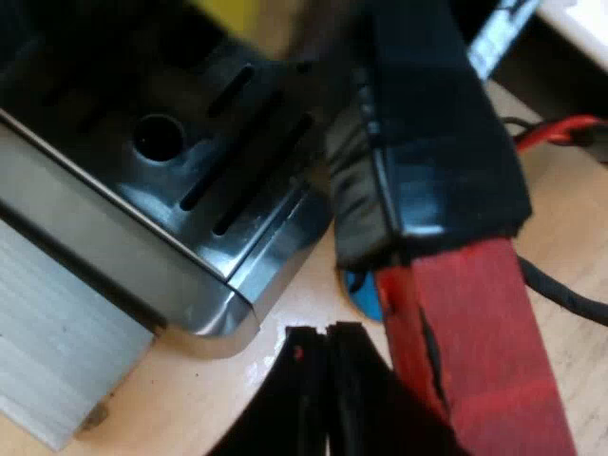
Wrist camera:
Query: Which is nearer to the camera, would you say: the point at (579,395) or the pale block located at (57,351)? Format: JSON
Result: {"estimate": "pale block located at (57,351)"}
Query: I'd like the distance from the camera to the point at (69,392). Report lengths in m. Format: JSON
Result: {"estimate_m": 0.20}
Query: From the camera, how far is the point at (206,134) (m)? Format: JSON
Result: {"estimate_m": 0.23}
Query: Would the point at (19,161) be farther from the viewpoint than the point at (289,310)? Format: JSON
Result: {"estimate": false}
Query: Looking at this photo, what's the depth of the point at (549,274) (m)? Format: JSON
Result: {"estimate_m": 0.32}
